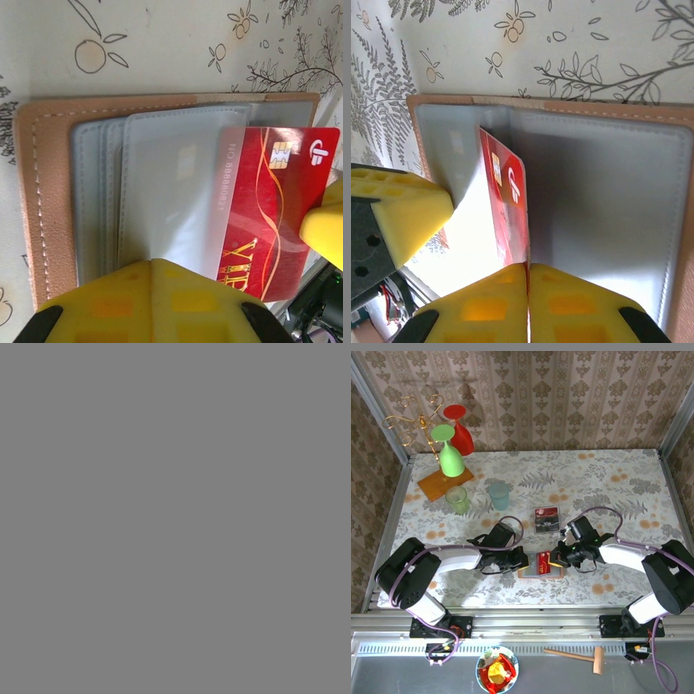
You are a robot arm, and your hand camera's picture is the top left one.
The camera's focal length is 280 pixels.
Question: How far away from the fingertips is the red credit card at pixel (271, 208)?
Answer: The gap is 5.9 cm.

